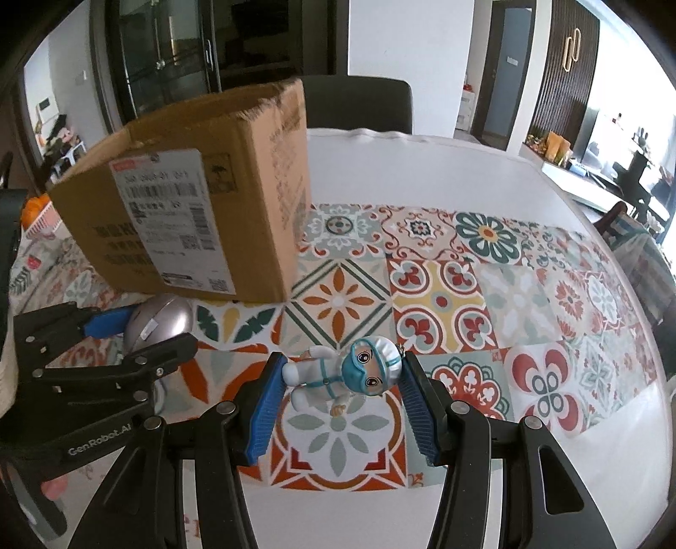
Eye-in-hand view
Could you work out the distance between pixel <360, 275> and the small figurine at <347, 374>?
Around 148 millimeters.

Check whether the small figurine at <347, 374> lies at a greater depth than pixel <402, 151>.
No.

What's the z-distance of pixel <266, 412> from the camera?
Around 80 millimeters.

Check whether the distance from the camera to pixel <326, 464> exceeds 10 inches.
No.

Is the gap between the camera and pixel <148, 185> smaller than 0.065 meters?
No.

